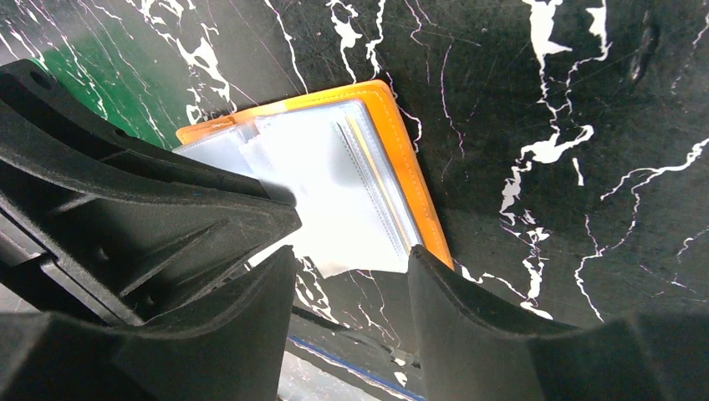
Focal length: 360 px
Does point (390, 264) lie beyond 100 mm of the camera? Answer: Yes.
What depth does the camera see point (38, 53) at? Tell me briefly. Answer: Around 285 mm.
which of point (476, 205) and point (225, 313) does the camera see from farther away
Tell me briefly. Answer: Point (476, 205) lies farther out.
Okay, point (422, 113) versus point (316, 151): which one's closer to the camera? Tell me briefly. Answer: Looks like point (422, 113).
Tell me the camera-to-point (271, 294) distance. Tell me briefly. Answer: Looks like 108 mm.
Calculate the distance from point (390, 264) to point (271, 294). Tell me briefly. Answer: Roughly 98 mm.
